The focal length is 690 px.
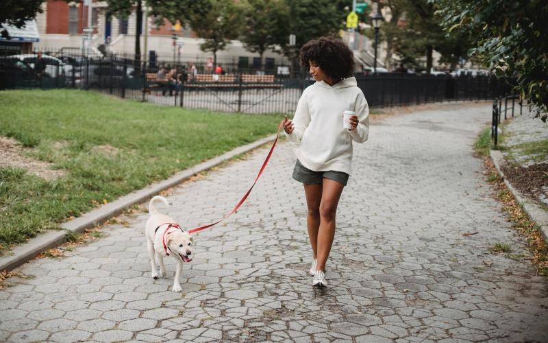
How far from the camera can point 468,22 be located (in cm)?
643

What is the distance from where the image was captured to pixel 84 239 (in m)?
7.18

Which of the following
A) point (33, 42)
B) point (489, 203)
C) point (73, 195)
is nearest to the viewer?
point (73, 195)

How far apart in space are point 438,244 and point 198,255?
103 inches

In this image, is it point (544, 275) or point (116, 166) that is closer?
point (544, 275)

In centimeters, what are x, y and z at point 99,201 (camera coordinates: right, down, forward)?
(-217, 37, 860)

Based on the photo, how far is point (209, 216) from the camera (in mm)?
8531

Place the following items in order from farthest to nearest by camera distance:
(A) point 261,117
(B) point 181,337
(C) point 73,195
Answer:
(A) point 261,117, (C) point 73,195, (B) point 181,337

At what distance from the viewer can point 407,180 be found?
38.3 ft

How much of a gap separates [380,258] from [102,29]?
57974mm

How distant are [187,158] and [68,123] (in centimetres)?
360

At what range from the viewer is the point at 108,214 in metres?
8.06

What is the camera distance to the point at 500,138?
1736 cm

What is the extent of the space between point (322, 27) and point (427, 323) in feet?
176

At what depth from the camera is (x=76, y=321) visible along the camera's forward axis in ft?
16.0

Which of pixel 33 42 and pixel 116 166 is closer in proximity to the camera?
pixel 116 166

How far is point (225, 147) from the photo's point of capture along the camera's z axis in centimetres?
1405

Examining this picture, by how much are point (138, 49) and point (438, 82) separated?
46.4ft

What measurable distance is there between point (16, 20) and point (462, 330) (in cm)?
1429

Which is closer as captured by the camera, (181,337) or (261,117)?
(181,337)

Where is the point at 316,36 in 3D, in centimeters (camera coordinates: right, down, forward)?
(357, -1129, 5775)

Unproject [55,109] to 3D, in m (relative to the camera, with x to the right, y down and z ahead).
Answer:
(-5.41, -1.53, 17.09)

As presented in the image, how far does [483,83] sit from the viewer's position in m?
36.2
